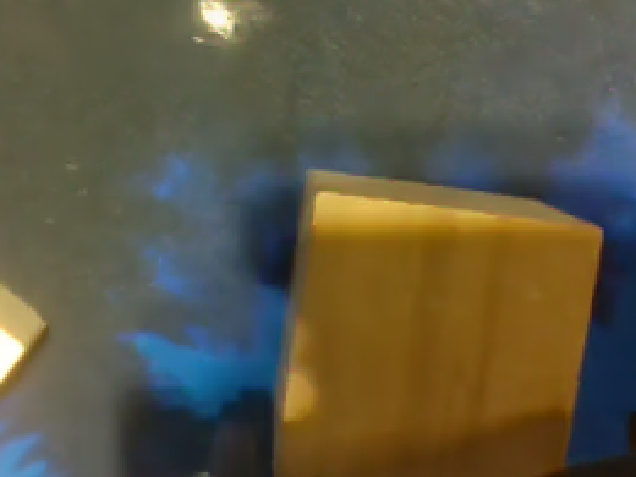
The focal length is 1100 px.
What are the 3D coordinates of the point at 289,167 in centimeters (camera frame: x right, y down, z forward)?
(-0.7, -1.8, 27.3)

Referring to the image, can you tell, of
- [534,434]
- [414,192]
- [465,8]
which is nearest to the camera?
[534,434]

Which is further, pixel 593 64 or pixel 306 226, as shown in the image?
pixel 593 64

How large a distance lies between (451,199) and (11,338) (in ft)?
0.334

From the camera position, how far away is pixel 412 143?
27.5 centimetres

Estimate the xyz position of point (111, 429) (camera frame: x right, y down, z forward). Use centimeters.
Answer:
(-5.2, 4.8, 28.0)

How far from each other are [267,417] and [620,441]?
9.0 cm

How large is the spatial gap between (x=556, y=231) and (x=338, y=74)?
0.250ft

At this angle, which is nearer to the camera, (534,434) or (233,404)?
(534,434)

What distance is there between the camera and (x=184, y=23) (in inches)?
10.48

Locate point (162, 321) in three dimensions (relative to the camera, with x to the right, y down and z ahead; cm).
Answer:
(-3.9, 2.1, 27.7)

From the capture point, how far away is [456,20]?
0.271 m

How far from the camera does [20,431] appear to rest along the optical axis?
27.8cm

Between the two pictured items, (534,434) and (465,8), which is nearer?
(534,434)

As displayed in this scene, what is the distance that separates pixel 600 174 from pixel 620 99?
0.019m

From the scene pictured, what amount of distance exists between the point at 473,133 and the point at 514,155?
12mm

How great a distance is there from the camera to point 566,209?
0.280 meters

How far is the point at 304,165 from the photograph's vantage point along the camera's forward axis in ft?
0.897

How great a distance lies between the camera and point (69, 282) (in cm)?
27.3

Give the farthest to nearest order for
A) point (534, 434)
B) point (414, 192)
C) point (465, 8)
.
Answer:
point (465, 8) > point (414, 192) > point (534, 434)

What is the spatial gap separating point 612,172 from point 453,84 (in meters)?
0.045

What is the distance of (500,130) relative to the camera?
27.6 cm

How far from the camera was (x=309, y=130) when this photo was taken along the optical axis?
0.893ft
